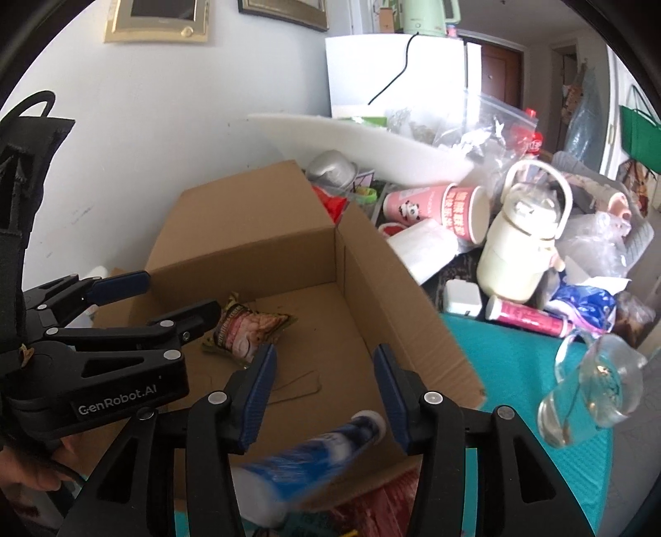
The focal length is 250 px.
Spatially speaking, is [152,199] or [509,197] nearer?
[509,197]

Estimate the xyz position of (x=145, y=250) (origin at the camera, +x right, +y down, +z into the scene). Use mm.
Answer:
(-330, -58, 380)

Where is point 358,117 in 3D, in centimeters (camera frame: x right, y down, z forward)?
(7.2, -36.0, 46.9)

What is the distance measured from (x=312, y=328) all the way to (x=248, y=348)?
0.08 m

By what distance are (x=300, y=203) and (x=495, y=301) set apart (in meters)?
0.28

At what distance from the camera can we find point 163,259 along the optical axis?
25.4 cm

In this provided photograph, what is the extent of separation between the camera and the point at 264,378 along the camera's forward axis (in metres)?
0.10

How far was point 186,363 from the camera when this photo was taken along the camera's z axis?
261 mm

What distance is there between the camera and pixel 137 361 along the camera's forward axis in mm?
74

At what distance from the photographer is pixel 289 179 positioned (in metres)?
0.37

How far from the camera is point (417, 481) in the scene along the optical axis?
145mm

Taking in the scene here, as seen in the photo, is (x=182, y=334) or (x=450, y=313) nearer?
(x=182, y=334)

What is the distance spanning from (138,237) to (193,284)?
8.53 inches

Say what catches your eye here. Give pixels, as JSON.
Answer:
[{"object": "falling blue bottle", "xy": [313, 459]}]

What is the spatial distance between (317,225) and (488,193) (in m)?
0.32

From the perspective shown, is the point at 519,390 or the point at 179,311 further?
the point at 519,390

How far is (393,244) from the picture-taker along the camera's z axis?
31.6cm

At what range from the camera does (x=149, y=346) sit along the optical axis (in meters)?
0.09
